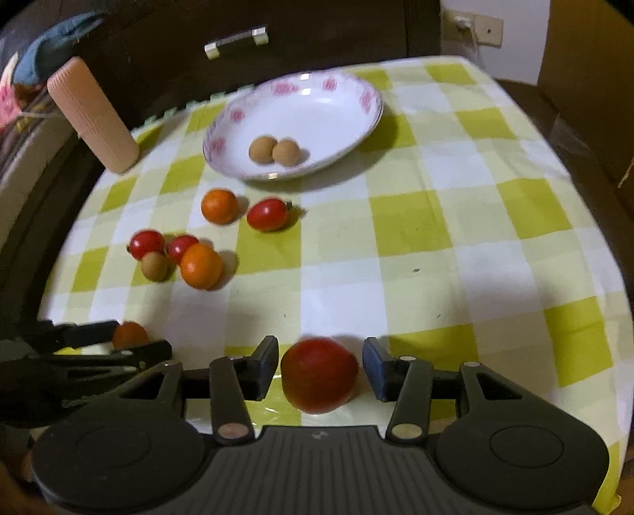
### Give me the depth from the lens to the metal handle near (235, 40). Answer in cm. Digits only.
28.6

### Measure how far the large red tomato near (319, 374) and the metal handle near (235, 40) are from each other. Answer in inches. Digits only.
15.9

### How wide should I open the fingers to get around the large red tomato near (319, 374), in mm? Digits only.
36

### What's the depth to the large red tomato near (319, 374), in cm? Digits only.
12.6

